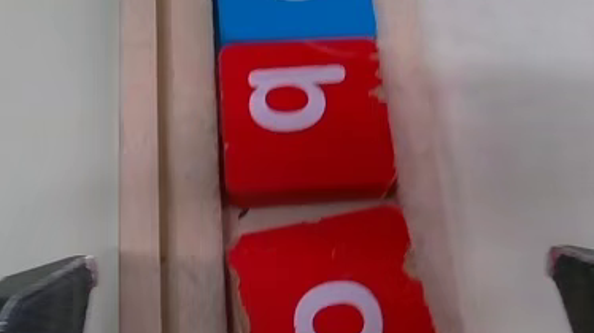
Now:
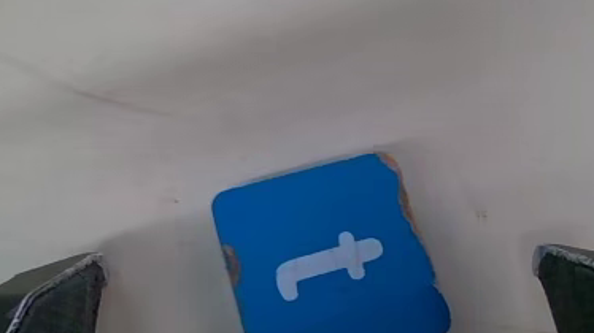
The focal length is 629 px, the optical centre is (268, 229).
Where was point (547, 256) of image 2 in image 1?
on the gripper
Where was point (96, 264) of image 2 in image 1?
on the gripper
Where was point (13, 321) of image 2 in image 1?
on the gripper
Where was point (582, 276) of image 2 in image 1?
on the gripper
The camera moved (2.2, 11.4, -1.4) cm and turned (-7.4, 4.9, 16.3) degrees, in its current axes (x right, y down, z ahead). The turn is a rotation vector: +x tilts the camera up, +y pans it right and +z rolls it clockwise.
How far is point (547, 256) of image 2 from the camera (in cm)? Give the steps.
Same point in image 1: it moves with the camera, so can't triangulate
Estimated depth ≈ 9.3 cm
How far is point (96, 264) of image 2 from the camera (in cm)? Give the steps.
Same point in image 1: it moves with the camera, so can't triangulate
Estimated depth ≈ 9.6 cm
